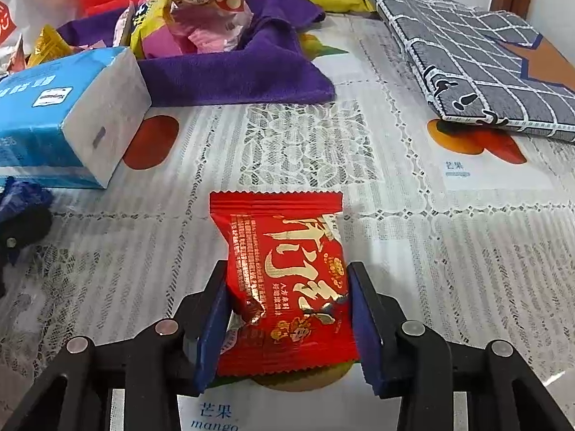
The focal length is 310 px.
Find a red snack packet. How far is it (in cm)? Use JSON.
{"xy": [285, 278], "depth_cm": 10.0}
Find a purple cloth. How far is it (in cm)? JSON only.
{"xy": [268, 67], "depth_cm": 19.6}
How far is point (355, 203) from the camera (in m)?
0.152
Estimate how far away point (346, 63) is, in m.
0.242
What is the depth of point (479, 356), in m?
0.065
